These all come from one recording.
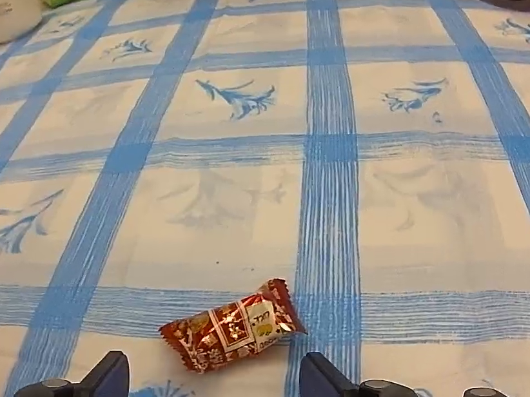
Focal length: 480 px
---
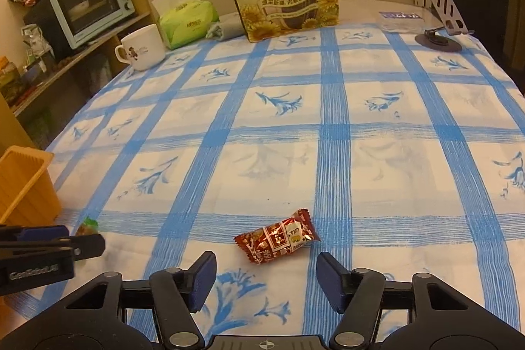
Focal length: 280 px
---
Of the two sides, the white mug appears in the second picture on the left.
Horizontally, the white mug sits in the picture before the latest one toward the left.
